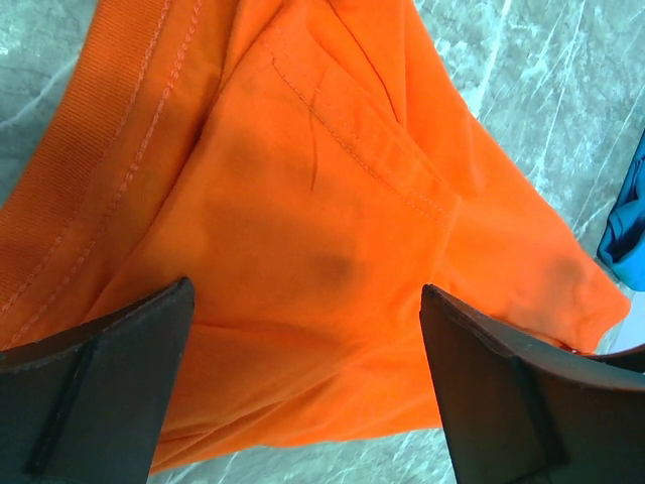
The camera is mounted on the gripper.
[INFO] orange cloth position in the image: column 332, row 151
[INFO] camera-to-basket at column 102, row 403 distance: basket not found
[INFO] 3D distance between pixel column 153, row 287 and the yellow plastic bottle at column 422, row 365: not in view
